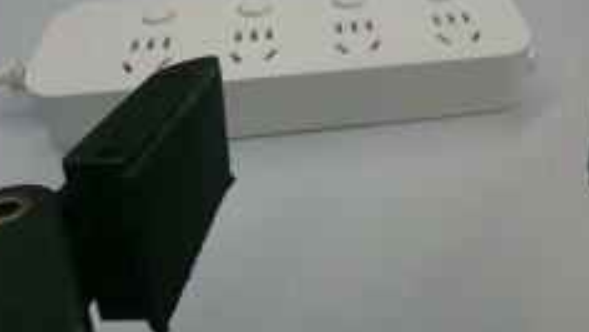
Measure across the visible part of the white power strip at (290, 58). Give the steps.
Actual size ≈ 20.3 cm
Endpoints: (25, 79), (531, 40)
Apparent size = sqrt((531 - 25)^2 + (79 - 40)^2) = 508 px
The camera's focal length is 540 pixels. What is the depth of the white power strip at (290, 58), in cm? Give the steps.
Depth = focal length * actual size / apparent size = 540 * 20.3 / 508 = 21.6 cm
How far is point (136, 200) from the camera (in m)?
0.074
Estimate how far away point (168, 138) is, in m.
0.082
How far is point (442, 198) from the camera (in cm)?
20.5
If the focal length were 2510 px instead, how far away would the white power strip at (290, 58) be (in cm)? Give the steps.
Depth = focal length * actual size / apparent size = 2510 * 20.3 / 508 = 100.3 cm
